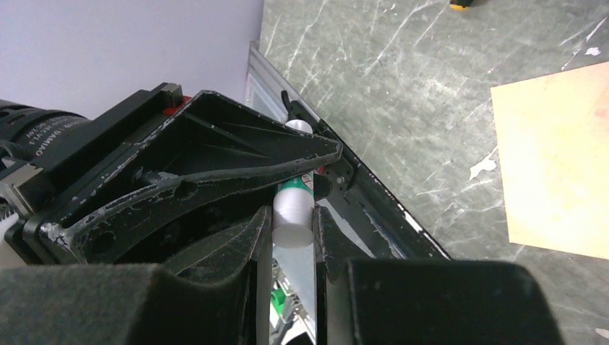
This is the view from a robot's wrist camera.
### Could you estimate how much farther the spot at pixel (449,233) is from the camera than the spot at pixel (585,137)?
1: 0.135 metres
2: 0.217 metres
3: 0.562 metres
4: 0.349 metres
1: 0.135 metres

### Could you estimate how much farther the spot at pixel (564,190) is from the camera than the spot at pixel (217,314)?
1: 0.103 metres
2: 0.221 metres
2: 0.221 metres

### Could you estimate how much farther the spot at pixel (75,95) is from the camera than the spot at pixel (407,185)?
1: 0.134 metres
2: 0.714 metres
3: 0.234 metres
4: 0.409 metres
1: 0.134 metres

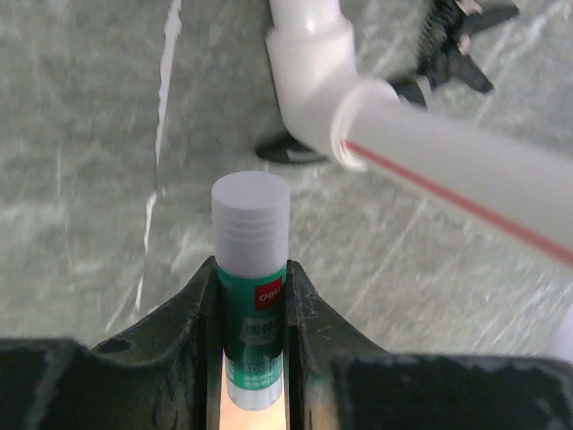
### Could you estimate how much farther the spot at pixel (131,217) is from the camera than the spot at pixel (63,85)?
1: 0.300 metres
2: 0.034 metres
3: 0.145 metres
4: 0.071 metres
2: 0.034 metres

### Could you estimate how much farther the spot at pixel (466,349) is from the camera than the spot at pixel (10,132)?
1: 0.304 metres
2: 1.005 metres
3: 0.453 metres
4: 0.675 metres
1: 0.304 metres

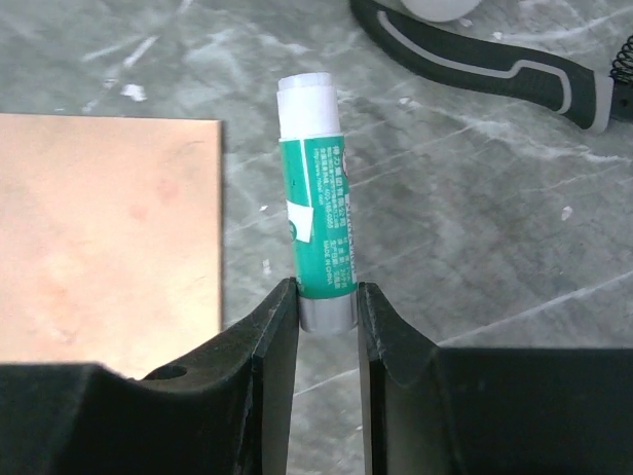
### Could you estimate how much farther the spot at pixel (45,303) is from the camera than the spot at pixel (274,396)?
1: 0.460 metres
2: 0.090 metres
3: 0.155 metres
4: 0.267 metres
2: 0.090 metres

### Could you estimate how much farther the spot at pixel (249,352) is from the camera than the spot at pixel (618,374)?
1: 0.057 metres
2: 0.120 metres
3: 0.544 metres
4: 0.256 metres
1: 0.057 metres

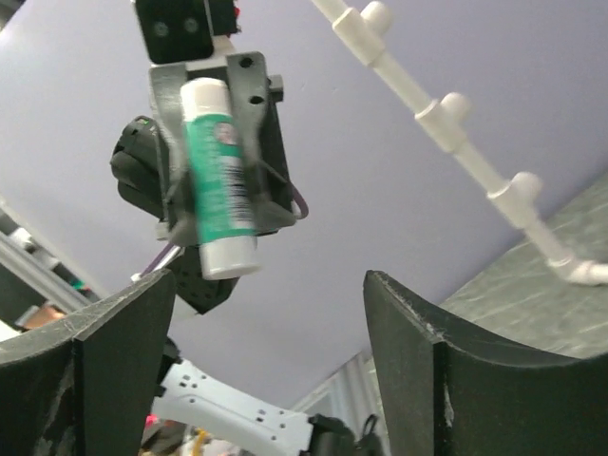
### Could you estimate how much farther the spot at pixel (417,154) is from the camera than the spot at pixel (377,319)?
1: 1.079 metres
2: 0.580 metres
2: 0.580 metres

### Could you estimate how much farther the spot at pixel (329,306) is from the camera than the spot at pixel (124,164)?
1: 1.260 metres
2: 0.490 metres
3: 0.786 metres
2: 0.490 metres

